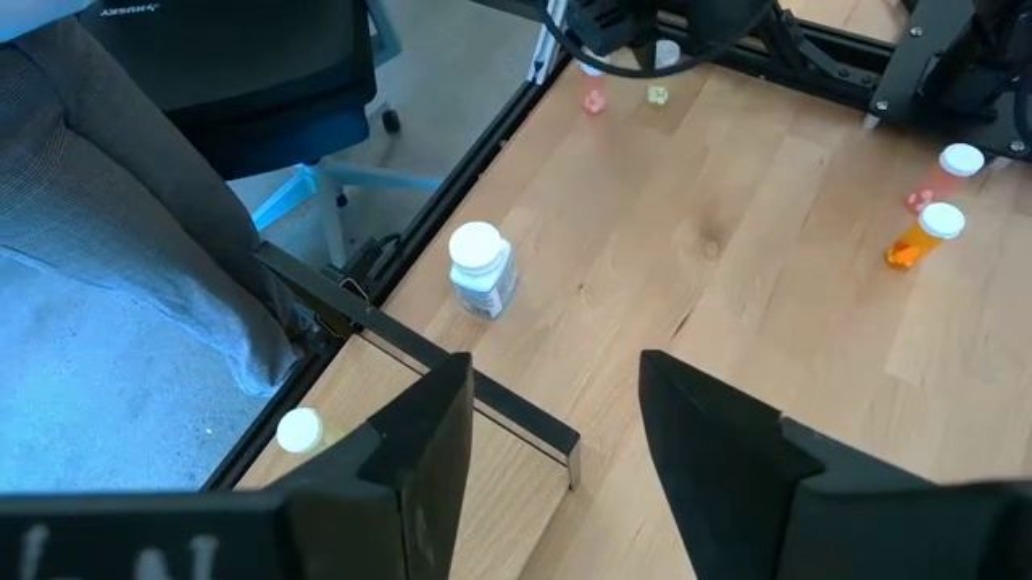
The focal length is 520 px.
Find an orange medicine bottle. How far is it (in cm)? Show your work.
Location: (940, 219)
Opposite edges: (896, 267), (955, 207)
Size in pixels = sqrt((955 - 896)^2 + (267 - 207)^2) = 84 px
Actual size: about 6.5 cm
Depth = focal length * actual size / size in pixels = 520 * 6.5 / 84 = 40.2 cm
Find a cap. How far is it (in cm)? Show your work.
Location: (299, 429)
Opposite edges: (278, 430), (321, 430)
Size in pixels = 321 - 278 = 43 px
Actual size: about 2.6 cm
Depth = focal length * actual size / size in pixels = 520 * 2.6 / 43 = 31.4 cm
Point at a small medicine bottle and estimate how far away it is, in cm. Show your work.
Location: (481, 276)
Opposite edges: (450, 272), (514, 268)
Size in pixels = sqrt((514 - 450)^2 + (272 - 268)^2) = 64 px
Actual size: about 5.0 cm
Depth = focal length * actual size / size in pixels = 520 * 5.0 / 64 = 40.6 cm
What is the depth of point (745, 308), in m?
0.42
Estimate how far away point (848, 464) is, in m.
0.06
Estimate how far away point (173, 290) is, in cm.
79.9
